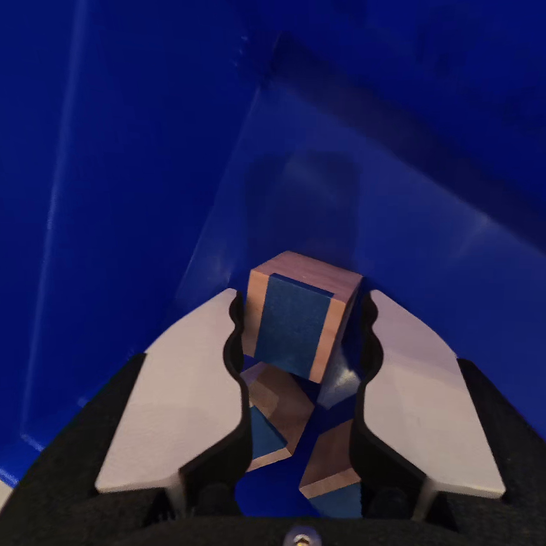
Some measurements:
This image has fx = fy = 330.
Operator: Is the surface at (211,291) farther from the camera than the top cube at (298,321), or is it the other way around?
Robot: The surface at (211,291).
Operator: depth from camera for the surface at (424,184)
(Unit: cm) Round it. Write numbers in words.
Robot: Thirteen centimetres.
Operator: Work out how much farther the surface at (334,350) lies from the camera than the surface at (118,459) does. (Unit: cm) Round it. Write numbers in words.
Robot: Seven centimetres.
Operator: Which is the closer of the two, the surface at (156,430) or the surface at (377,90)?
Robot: The surface at (156,430).
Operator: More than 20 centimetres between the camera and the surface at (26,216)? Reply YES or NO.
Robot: NO.
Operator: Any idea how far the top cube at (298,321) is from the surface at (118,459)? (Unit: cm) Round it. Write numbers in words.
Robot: Seven centimetres.
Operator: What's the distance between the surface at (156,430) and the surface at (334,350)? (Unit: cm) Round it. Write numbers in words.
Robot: Eight centimetres.
